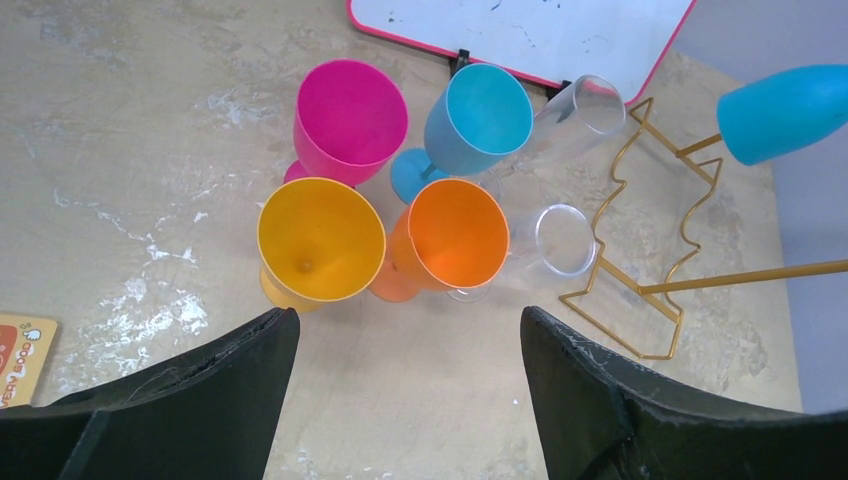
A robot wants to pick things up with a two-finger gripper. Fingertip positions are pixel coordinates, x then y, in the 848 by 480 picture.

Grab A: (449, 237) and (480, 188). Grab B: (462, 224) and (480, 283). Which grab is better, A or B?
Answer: A

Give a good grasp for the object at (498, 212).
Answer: [[404, 191], [441, 300]]

